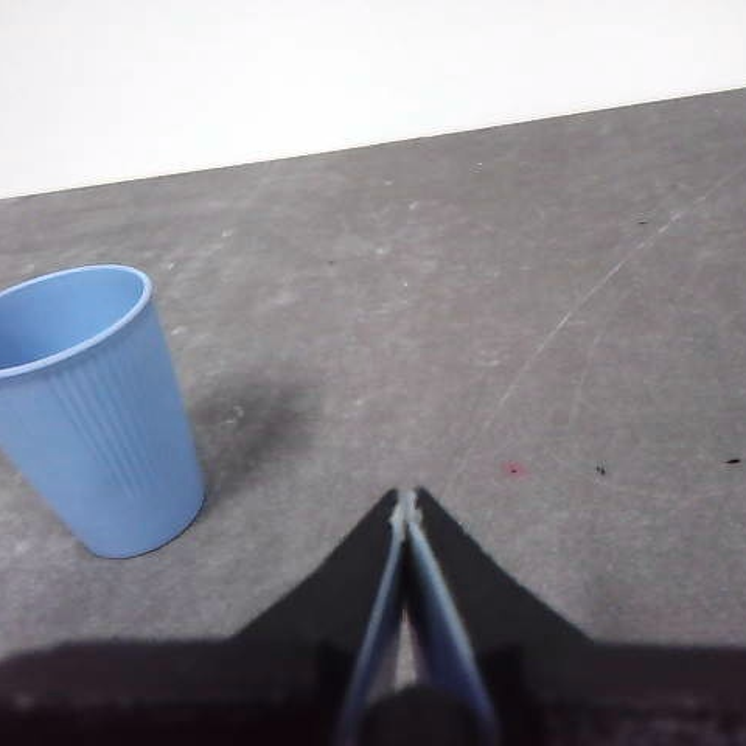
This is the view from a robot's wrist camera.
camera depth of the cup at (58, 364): 24 cm.
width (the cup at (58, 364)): 7 cm.
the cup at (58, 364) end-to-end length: 12 cm.
